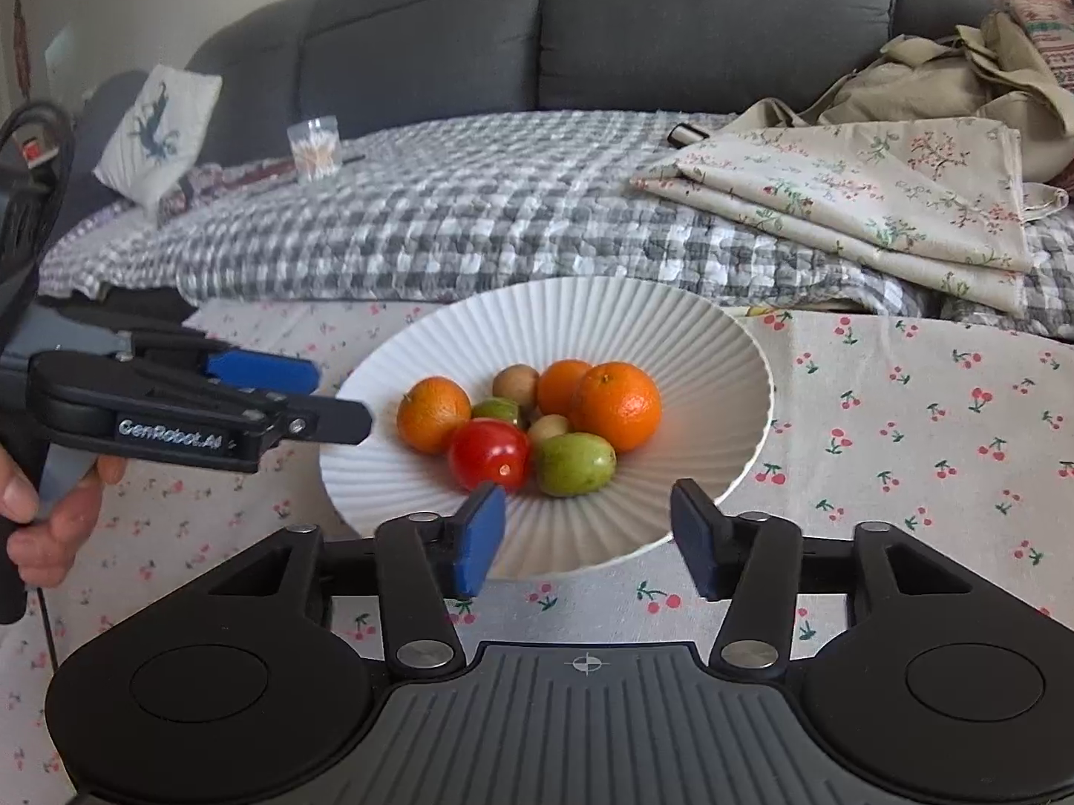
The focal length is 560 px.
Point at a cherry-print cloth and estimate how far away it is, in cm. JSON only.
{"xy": [994, 444], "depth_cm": 21.7}
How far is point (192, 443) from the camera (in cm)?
14.0
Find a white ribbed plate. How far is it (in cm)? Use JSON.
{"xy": [709, 370], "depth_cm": 26.6}
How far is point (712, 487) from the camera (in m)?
0.20
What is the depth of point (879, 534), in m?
0.08
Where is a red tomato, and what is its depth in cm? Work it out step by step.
Pixel: (490, 450)
Edge pixels: (447, 454), (528, 454)
Apparent size = 528 - 447 = 81 px
Real size ~ 3.5 cm
Depth = focal length * real size / apparent size = 560 * 3.5 / 81 = 24.2 cm
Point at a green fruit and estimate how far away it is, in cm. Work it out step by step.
Pixel: (573, 464)
Edge pixels: (535, 467), (616, 462)
Apparent size = sqrt((616 - 535)**2 + (467 - 462)**2) = 81 px
Real size ~ 3.4 cm
Depth = focal length * real size / apparent size = 560 * 3.4 / 81 = 23.5 cm
